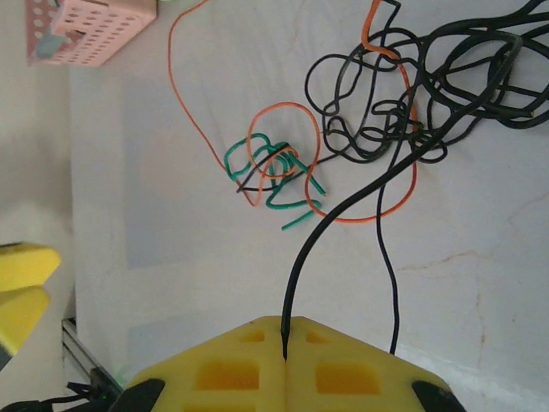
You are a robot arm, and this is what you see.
Question: Find the distance between the point at 58,137 and the camera. Measure in cm. Leave out the unit.
Answer: 74

Question: Checking: how far is the point at 496,318 from the point at 352,32? Measure in cm. Leave out the unit.
Answer: 15

Question: When you look at this photo, can you tell me which of the two, the point at 352,32 or the point at 28,245, is positioned farther away from the camera that took it?
Answer: point at 28,245

Question: Please determine whether the point at 13,154 is closer to the camera than the point at 346,185.
Answer: No

Question: how about the point at 496,318, is it farther than 35 centimeters from the camera
Answer: No

Question: Tell me how far into the scene the point at 52,360 sits, measured from the camera. Measure in cm. Leave out the unit.
Answer: 75

